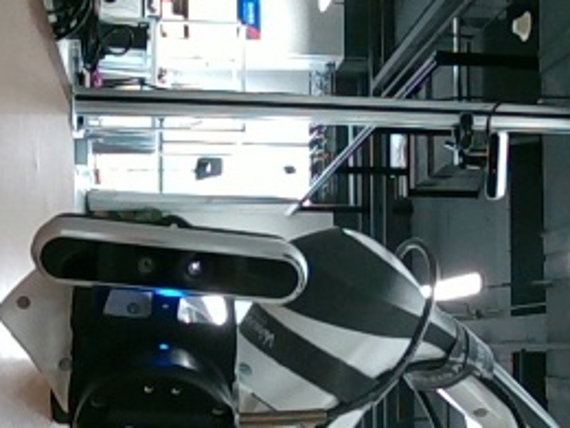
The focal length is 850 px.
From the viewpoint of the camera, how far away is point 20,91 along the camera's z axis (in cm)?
99.1

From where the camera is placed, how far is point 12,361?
87.9 centimetres

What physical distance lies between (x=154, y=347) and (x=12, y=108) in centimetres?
67.0

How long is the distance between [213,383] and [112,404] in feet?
0.142

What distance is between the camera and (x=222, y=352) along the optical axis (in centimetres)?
35.5

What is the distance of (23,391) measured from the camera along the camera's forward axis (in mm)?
936

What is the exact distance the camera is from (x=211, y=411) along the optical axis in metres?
0.332

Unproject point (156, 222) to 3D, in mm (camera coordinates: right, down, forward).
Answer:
(-47, 4, 311)

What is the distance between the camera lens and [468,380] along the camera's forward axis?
63.0 centimetres

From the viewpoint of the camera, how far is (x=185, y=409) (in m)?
0.327

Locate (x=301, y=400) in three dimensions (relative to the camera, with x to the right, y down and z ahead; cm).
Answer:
(1.1, 12.5, 56.2)

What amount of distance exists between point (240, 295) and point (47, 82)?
0.966m

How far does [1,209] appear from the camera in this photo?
843 millimetres

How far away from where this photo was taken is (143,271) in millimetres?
309

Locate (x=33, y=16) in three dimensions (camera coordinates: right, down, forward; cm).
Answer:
(-31.8, -24.7, 110.7)
